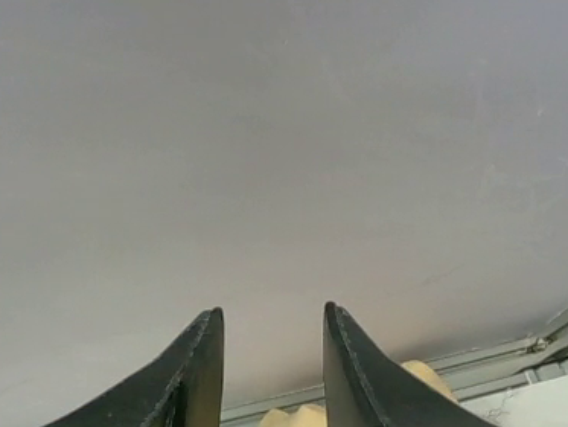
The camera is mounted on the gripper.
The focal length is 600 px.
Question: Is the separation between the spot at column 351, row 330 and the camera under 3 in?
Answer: No

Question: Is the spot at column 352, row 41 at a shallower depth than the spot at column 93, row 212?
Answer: Yes

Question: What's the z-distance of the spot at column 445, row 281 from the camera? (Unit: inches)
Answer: 16.2

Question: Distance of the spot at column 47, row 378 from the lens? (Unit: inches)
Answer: 15.0

